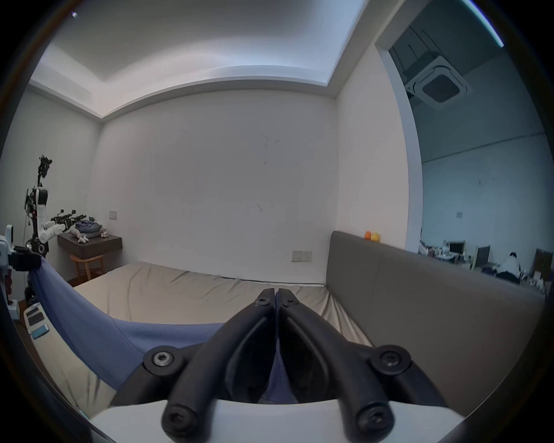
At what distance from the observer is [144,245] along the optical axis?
135.4 centimetres

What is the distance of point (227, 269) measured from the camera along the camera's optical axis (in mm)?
1406

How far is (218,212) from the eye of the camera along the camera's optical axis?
4.514 ft

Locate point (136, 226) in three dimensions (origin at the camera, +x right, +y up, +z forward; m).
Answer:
(-1.514, -0.048, 1.337)

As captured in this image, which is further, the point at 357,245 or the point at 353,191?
the point at 353,191

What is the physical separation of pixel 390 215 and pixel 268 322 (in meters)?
0.852

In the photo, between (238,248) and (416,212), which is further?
(238,248)

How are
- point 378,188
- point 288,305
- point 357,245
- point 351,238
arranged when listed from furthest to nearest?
1. point 351,238
2. point 357,245
3. point 378,188
4. point 288,305

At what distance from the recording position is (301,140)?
1.369 m

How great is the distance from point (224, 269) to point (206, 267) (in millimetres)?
174

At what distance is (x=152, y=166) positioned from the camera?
131.0 centimetres

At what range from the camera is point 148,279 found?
105.1cm

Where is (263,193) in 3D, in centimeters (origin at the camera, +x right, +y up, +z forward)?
(-12.0, 24.1, 138.4)

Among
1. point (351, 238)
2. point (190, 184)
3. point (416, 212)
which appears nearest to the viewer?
point (416, 212)

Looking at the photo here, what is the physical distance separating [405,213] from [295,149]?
3.525ft

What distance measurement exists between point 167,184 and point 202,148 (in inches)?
19.17

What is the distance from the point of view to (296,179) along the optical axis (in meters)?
1.388

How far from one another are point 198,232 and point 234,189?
512 mm

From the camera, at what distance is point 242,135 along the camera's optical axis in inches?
52.88

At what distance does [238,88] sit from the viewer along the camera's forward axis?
1292 millimetres

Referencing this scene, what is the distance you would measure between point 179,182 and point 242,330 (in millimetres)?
1617

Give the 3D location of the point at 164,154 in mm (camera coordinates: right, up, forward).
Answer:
(-1138, 680, 1309)

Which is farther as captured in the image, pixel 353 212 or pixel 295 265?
pixel 295 265
